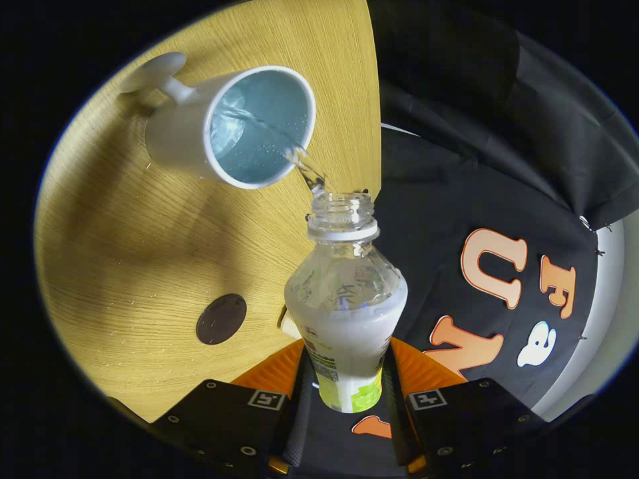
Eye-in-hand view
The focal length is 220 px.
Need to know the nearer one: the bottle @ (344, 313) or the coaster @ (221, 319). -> The bottle
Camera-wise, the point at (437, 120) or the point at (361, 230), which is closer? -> The point at (361, 230)
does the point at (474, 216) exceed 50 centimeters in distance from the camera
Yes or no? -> Yes
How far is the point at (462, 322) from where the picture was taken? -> 55.9 centimeters
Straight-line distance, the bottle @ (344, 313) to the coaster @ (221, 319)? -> 27.5 centimeters
